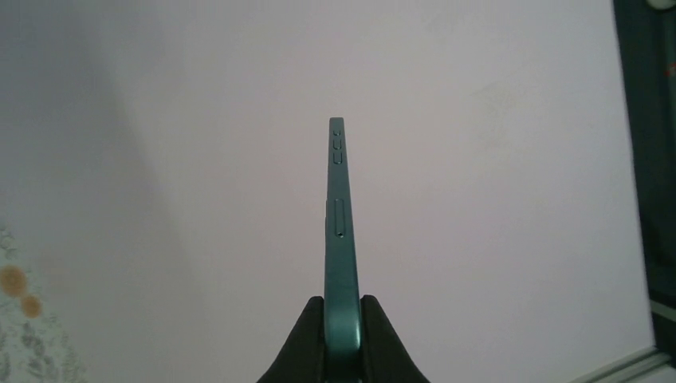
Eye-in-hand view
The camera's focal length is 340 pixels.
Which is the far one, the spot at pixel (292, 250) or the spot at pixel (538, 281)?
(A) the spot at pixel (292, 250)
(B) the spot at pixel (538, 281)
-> B
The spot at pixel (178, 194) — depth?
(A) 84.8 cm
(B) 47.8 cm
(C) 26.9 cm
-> B
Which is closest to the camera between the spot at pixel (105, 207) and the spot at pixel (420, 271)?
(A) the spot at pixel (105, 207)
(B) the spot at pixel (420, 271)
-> A
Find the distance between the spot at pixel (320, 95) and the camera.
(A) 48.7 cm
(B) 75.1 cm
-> A
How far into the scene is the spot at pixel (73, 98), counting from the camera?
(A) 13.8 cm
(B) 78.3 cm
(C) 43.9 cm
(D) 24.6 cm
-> C
